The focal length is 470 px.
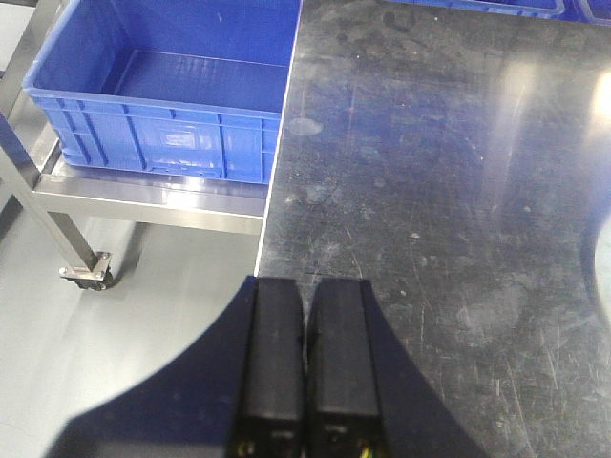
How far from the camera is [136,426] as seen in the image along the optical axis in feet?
0.206

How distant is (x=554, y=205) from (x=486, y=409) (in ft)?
0.476

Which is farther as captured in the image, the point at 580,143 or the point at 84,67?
the point at 84,67

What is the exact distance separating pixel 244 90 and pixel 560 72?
0.646 m

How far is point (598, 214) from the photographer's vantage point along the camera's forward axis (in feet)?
1.010

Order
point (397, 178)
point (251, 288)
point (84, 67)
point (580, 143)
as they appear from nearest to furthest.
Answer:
point (251, 288), point (397, 178), point (580, 143), point (84, 67)

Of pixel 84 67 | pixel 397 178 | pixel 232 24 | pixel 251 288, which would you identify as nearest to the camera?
pixel 251 288

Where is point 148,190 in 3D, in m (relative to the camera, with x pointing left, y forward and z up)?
(0.244, 0.788, 0.028)

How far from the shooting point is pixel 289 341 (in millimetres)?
94

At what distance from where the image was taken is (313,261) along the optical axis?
0.278 m

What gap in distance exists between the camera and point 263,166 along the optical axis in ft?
2.512

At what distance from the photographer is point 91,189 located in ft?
2.573

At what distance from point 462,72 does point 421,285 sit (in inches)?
7.71

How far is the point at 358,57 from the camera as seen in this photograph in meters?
0.384

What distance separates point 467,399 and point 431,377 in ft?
0.063

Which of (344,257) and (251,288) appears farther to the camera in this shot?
(344,257)

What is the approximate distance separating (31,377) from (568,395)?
42.56 inches

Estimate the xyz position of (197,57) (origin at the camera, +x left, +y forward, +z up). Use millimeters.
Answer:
(204, 987, 311)

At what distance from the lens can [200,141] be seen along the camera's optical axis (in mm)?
734

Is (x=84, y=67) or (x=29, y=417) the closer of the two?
(x=84, y=67)

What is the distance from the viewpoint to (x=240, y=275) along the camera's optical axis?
1.177m

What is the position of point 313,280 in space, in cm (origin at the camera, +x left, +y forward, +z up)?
(-1.1, 27.2, -4.2)

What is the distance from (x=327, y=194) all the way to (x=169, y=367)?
0.762 ft
